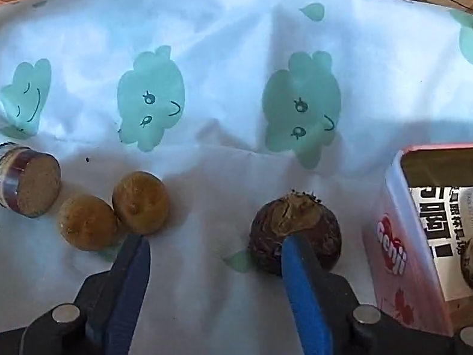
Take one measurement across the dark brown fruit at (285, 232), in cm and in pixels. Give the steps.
Actual span ≈ 3.7 cm
Endpoints: (249, 236), (339, 227)
Span in pixels = sqrt((339 - 249)^2 + (236 - 227)^2) = 90 px
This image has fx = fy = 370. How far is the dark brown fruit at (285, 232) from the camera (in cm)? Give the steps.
Distance = focal length * actual span / span in pixels = 370 * 3.7 / 90 = 15.2 cm
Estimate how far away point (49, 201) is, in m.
0.18
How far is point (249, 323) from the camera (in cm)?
13.1
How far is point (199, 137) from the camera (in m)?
0.20
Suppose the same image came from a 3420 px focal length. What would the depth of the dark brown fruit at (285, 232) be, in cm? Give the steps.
Distance = focal length * actual span / span in pixels = 3420 * 3.7 / 90 = 140.6 cm
